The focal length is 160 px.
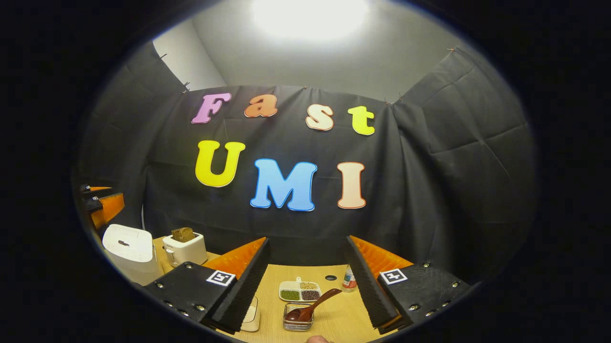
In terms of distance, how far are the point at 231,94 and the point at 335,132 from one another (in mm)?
861

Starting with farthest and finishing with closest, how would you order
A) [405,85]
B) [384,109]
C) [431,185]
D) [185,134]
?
[405,85]
[384,109]
[185,134]
[431,185]

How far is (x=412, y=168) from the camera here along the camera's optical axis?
0.700 metres

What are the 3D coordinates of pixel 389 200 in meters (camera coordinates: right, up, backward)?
(0.459, -0.162, -0.750)

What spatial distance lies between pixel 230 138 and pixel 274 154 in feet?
1.020

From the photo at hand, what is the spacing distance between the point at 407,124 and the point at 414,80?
1.514 m

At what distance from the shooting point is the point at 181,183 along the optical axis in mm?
744

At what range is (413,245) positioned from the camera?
525mm

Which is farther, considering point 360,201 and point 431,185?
point 360,201

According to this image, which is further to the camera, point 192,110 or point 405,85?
point 405,85

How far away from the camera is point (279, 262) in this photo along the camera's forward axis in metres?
0.713

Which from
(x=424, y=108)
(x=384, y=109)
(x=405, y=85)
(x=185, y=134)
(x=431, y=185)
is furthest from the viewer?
(x=405, y=85)

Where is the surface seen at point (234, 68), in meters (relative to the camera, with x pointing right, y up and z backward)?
(-1.140, 1.926, -1.673)

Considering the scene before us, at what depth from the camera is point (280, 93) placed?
0.989m

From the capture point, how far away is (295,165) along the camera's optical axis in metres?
0.851

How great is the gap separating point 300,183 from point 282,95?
2.448 ft

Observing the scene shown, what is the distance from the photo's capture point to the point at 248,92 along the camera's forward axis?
955mm

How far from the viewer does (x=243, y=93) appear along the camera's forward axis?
94.6cm

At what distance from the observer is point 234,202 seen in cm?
77.6

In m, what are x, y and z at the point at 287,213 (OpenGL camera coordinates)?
(-0.097, -0.232, -0.785)

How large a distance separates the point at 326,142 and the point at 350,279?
2.667ft

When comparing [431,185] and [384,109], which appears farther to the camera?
[384,109]

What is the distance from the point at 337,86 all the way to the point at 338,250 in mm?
2281
